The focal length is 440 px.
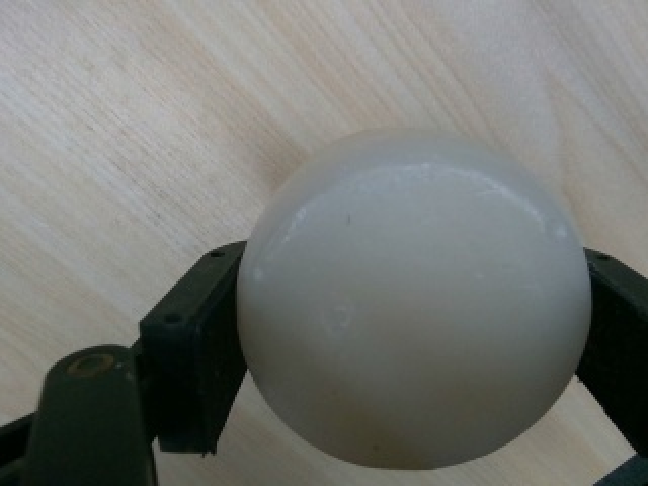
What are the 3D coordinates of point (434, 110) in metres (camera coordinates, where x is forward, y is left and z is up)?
(0.131, -0.034, 0.040)

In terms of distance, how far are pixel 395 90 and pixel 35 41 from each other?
0.10 meters

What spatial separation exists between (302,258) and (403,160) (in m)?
0.02

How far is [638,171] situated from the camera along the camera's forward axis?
13.5cm

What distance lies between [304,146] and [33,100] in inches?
3.06

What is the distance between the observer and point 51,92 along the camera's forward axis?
131 mm

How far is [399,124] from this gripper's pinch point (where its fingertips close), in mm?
50

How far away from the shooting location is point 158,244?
14.5 cm

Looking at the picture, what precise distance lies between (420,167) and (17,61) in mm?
123

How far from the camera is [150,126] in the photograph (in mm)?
134

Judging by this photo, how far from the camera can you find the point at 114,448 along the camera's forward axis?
0.05m

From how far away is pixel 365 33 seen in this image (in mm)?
125

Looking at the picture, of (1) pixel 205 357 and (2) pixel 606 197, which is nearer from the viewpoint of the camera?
(1) pixel 205 357

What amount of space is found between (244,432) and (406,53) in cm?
14.3

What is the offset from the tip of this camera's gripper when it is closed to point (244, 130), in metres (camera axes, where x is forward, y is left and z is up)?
(0.023, 0.043, 0.042)

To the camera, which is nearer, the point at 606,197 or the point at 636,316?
the point at 636,316

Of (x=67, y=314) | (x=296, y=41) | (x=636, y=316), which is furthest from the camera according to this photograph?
(x=67, y=314)

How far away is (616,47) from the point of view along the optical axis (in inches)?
4.89

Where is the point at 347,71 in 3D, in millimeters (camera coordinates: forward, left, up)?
(128, -7, 50)

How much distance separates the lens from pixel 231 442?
0.17m

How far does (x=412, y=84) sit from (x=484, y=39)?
0.081 ft

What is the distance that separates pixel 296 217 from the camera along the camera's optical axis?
0.07m

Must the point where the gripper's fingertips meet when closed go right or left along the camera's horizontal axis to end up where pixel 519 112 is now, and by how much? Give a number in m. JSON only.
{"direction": "right", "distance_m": 0.041}

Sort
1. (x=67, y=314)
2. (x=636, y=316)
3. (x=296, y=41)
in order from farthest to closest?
1. (x=67, y=314)
2. (x=296, y=41)
3. (x=636, y=316)

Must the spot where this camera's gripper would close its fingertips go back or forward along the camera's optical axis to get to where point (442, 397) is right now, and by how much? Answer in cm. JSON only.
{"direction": "back", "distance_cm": 3.3}

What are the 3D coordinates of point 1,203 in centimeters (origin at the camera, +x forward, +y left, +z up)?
(14.2, 9.8, 1.2)

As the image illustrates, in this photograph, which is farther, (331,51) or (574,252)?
(331,51)
